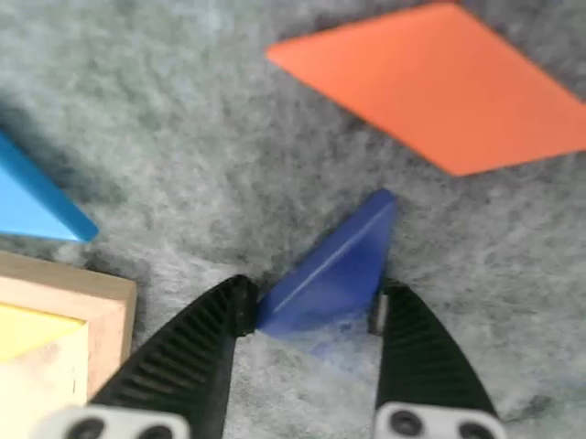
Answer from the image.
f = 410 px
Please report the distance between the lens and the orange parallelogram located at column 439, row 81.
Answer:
About 7.5 cm from the camera.
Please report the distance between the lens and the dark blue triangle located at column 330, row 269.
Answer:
About 10.2 cm from the camera.
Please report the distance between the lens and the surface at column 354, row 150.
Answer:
About 9.2 cm from the camera.
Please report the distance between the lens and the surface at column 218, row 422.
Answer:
About 8.8 cm from the camera.
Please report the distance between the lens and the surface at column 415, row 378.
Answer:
About 8.6 cm from the camera.
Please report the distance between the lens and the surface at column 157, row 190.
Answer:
About 9.8 cm from the camera.
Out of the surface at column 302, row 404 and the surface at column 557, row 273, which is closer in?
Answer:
Pretty sure it's the surface at column 557, row 273.
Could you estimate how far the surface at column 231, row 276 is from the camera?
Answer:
It's roughly 11.2 cm from the lens.
